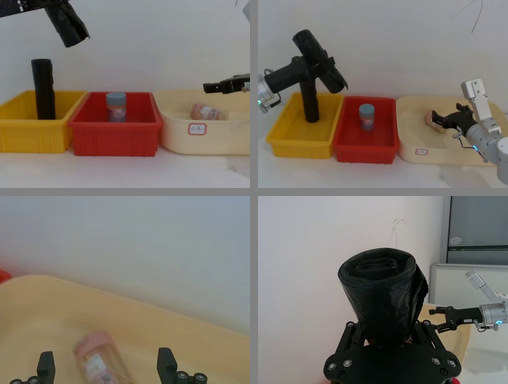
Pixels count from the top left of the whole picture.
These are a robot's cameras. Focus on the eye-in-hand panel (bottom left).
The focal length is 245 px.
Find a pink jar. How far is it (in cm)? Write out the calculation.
Pixel: (106, 377)
Endpoints: (86, 383), (123, 361)
Size in the image = √((123 − 86)² + (383 − 361)²) = 43 px
Real size ≈ 4.6 cm
Depth = focal length × real size ÷ size in the image = 245 × 4.6 ÷ 43 = 26.2 cm
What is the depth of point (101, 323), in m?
0.307
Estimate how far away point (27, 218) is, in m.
0.297
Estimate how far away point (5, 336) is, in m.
0.297
